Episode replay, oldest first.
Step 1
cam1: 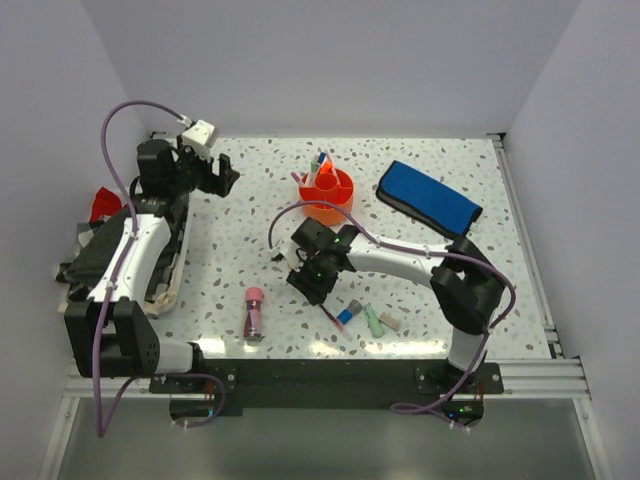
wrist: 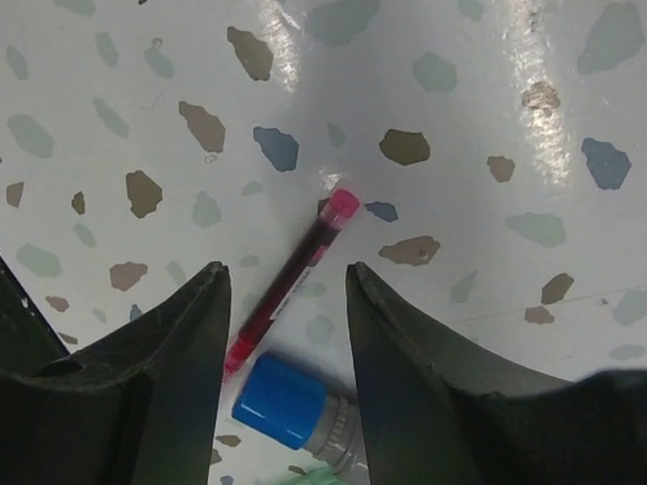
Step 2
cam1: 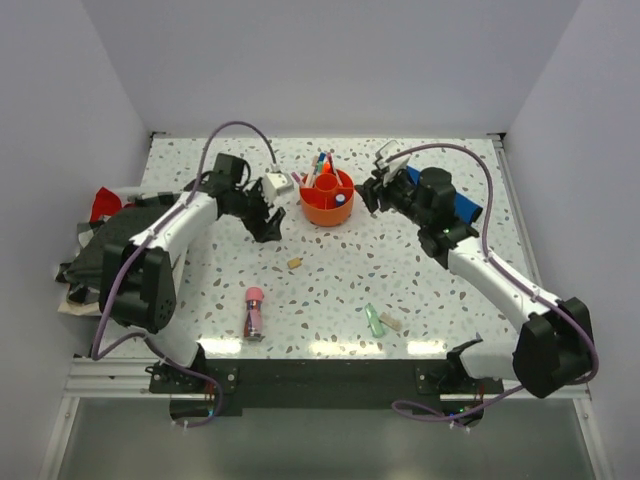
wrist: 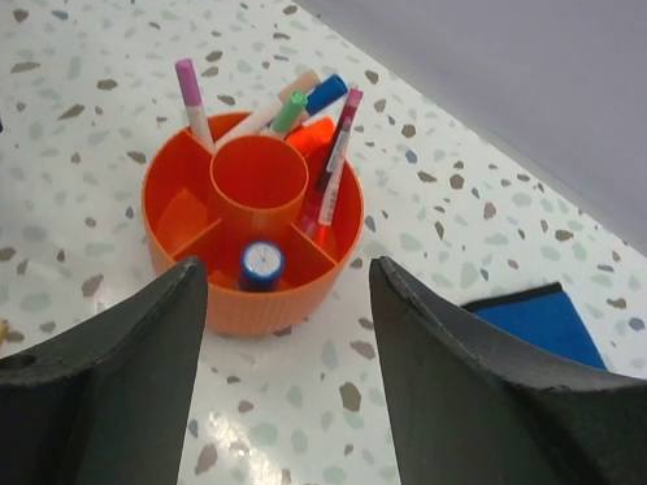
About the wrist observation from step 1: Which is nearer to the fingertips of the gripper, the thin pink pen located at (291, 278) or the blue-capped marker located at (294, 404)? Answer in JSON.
{"answer": "thin pink pen"}
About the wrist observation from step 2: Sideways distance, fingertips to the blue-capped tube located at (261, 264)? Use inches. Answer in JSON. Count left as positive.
{"left_in": 0.7}
